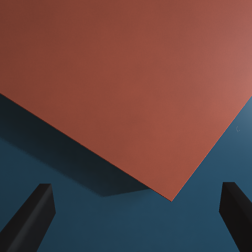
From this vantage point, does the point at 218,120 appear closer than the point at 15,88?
No

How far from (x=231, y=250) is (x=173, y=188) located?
0.392ft

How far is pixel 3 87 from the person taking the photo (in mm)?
143

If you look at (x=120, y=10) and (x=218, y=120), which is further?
(x=218, y=120)

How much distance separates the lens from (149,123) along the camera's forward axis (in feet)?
0.52

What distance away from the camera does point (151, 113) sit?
15.8 cm

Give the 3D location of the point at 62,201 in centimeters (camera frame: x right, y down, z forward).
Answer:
(-5.5, 6.5, 19.1)

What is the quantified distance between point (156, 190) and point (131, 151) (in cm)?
3.9

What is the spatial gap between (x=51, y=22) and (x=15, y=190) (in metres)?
0.14

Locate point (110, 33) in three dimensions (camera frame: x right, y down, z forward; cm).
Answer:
(-1.0, -6.1, 14.4)

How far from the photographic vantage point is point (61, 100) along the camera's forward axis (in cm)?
14.9

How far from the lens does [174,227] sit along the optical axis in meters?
0.21

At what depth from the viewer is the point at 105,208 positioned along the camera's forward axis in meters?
0.20

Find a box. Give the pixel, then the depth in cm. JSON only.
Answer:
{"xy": [132, 72], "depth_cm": 15.1}

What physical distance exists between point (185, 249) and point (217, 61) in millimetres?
181

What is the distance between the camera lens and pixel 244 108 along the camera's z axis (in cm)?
19.5

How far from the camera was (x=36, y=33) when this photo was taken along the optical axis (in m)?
0.14
